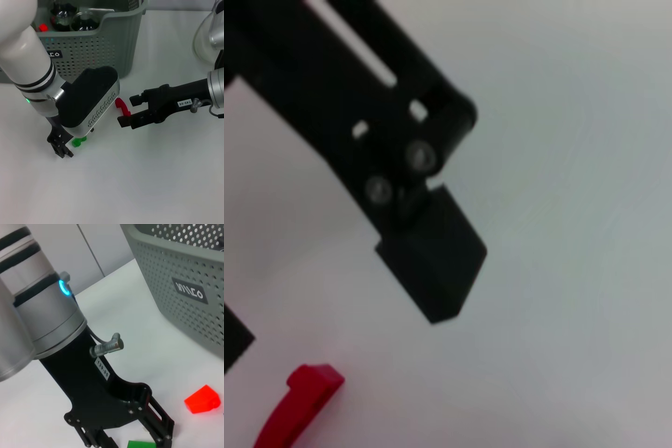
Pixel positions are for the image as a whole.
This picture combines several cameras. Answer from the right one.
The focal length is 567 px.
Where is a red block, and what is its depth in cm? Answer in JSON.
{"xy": [302, 402], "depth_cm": 19.4}
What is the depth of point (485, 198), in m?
0.22
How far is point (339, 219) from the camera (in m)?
0.22
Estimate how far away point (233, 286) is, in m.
0.22
